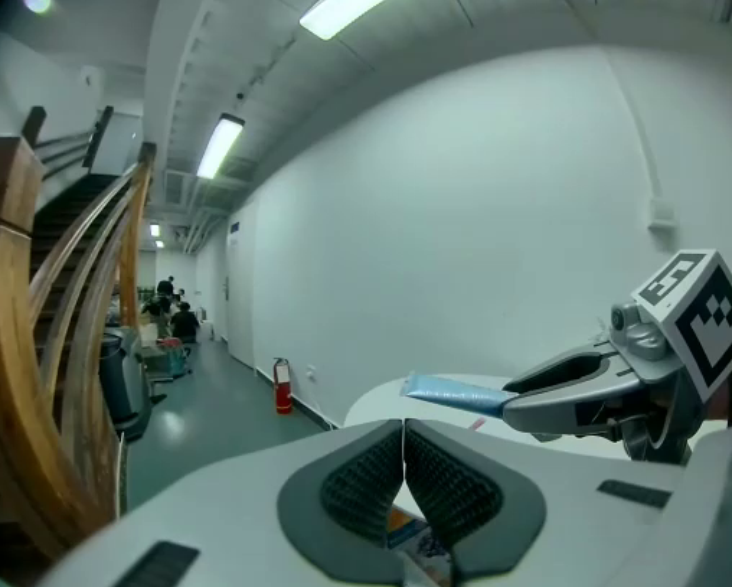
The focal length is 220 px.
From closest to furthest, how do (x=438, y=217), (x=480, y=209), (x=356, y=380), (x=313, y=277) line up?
(x=480, y=209), (x=438, y=217), (x=356, y=380), (x=313, y=277)

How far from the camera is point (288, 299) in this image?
5.955ft

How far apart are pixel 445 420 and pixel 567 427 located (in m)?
0.390

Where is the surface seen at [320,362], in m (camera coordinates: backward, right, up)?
(-1.505, -0.329, -0.484)

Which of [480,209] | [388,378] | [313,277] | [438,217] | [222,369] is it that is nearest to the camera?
[480,209]

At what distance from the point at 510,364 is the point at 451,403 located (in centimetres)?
70.8

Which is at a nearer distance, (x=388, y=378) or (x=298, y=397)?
(x=388, y=378)

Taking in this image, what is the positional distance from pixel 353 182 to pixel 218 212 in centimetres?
344.8

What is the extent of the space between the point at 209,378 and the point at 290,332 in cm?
154.8

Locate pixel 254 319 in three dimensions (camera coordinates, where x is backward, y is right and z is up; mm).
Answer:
(-2418, -1284, -280)

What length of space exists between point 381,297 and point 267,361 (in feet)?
5.670

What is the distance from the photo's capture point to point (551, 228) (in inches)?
22.60

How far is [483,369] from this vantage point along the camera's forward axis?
2.396ft

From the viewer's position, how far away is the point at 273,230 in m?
2.091

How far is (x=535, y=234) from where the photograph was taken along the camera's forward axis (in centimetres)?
61.4

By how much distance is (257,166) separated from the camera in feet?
8.671

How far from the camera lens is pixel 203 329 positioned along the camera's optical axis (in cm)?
409.0

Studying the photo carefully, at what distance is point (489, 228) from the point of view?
0.735 metres

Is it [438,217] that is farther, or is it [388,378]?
[388,378]

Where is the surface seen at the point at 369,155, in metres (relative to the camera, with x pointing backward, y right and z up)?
(-1.199, 0.001, 0.821)

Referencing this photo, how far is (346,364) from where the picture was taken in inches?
51.20

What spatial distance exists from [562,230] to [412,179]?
0.696 meters

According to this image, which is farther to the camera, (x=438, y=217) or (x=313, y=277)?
(x=313, y=277)
